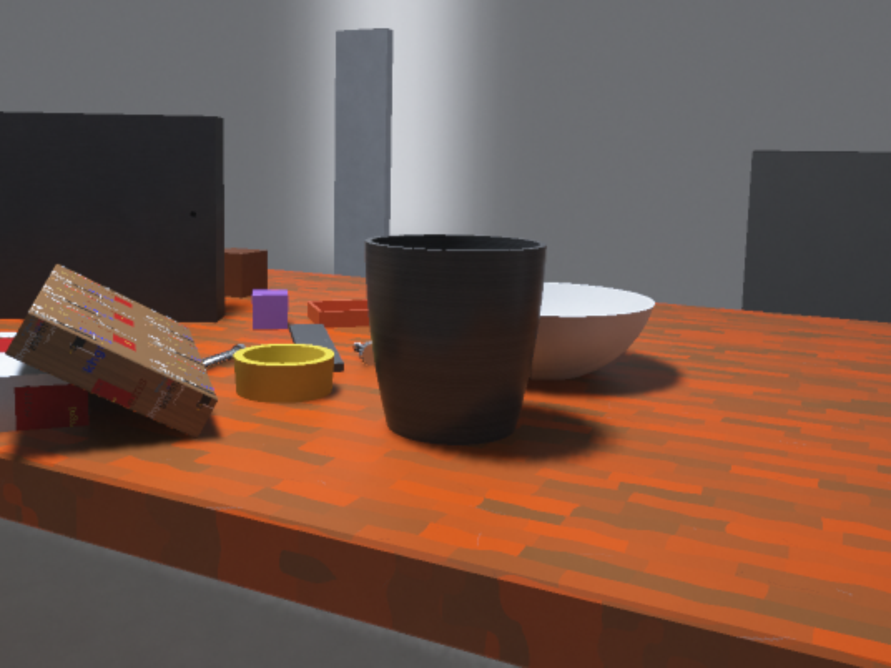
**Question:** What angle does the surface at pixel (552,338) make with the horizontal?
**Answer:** 64 deg

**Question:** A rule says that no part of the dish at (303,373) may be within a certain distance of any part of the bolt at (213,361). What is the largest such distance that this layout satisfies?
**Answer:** 36 mm

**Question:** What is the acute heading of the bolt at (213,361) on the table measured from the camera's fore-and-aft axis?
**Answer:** 21 deg

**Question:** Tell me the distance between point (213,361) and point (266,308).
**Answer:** 126 mm

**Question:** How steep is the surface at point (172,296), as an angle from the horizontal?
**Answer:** 90 deg

